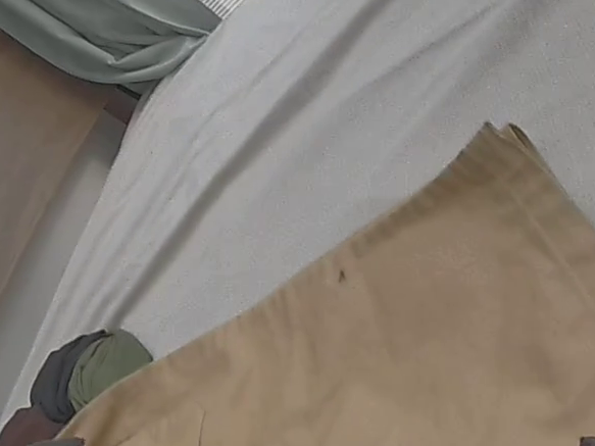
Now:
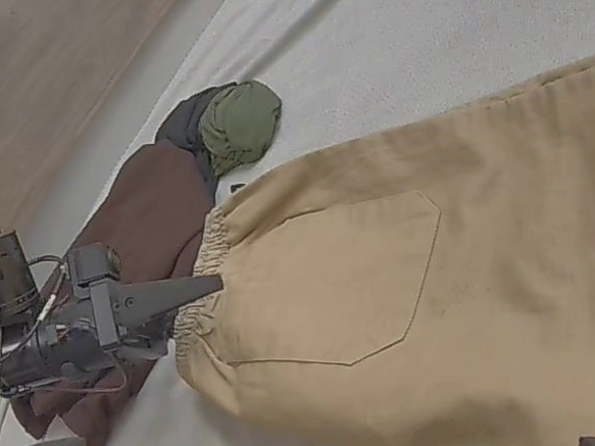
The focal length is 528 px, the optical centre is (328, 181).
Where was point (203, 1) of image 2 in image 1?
[77, 202]
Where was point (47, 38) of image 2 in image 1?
out of view
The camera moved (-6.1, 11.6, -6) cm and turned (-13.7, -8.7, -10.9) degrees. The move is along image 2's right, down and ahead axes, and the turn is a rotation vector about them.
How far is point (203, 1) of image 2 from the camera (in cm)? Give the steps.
In image 1: (77, 202)
Lens distortion: too large to triangulate
Depth by eye ~ 131.5 cm
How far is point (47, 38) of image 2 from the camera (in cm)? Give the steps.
In image 1: out of view, so can't triangulate
Depth by eye ~ 99.7 cm
